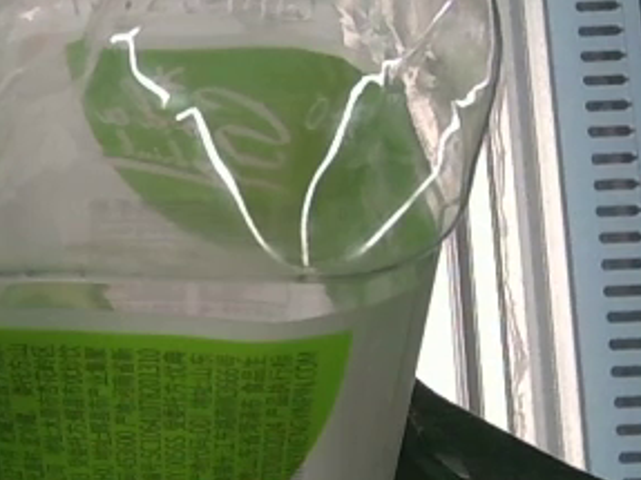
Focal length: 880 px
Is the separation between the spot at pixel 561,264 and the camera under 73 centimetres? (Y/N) Y.
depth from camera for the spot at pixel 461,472 8.7 centimetres.
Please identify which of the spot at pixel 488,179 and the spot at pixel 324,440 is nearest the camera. The spot at pixel 324,440.
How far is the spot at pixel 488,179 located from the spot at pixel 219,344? 32.1 centimetres.
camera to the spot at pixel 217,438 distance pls 7.9 centimetres.
